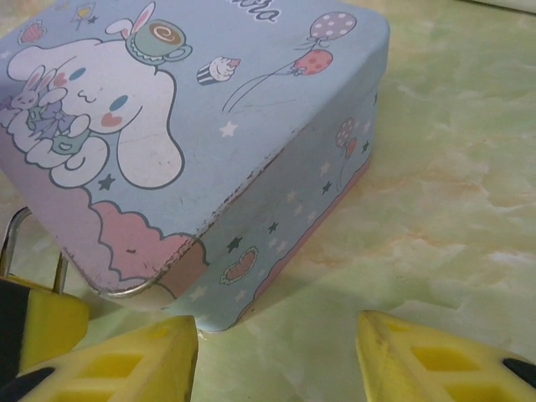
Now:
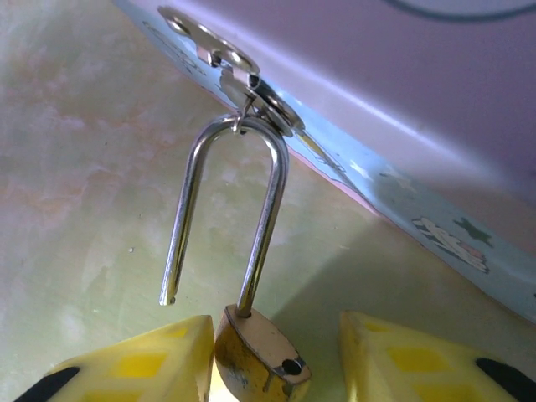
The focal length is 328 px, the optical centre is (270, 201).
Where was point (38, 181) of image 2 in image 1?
out of view
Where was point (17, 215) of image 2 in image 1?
out of view
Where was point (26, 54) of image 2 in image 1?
out of view
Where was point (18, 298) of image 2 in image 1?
out of view
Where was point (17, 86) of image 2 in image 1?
out of view
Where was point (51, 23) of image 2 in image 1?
out of view
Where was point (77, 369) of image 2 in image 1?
on the gripper
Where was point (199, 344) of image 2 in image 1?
on the gripper
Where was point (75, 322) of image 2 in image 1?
out of view
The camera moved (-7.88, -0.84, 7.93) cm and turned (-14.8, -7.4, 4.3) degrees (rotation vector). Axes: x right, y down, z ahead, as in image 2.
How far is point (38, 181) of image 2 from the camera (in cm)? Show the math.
Same point in image 1: out of view, so can't triangulate
Estimated depth ≈ 16.2 cm
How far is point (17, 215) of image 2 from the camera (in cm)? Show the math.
Same point in image 1: out of view, so can't triangulate
Estimated depth ≈ 16.1 cm
